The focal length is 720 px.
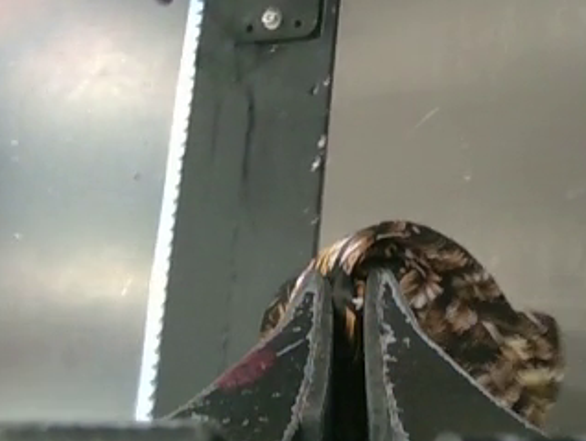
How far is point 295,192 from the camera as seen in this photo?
50.6 cm

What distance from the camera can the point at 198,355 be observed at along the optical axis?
0.52m

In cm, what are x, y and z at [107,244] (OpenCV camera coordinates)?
(-14.0, 1.8, 57.2)

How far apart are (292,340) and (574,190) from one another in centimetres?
36.0

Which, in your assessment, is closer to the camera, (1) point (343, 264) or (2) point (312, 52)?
(1) point (343, 264)

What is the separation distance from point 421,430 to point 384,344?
3.0 centimetres

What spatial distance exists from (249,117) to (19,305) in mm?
243

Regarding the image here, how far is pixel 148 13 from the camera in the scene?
603 mm

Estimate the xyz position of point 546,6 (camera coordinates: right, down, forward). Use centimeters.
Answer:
(16.5, -13.9, 44.9)

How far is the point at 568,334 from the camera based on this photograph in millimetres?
408

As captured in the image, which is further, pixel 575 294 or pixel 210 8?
pixel 210 8

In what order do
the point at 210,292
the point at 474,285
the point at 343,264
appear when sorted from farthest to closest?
the point at 210,292 > the point at 474,285 > the point at 343,264

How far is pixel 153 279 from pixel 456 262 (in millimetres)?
405

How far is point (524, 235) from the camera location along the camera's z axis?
0.43 meters

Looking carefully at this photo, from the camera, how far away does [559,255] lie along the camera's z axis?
0.42 m

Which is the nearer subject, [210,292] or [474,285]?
[474,285]

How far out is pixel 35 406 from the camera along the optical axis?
57.4 cm

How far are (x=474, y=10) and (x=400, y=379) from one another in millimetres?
428

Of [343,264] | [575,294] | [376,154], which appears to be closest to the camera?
[343,264]

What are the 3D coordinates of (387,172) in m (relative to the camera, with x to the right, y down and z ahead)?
(0.064, -0.032, 0.480)

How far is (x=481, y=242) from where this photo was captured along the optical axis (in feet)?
1.45

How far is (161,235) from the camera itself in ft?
1.81

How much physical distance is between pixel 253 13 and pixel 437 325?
1.401 feet
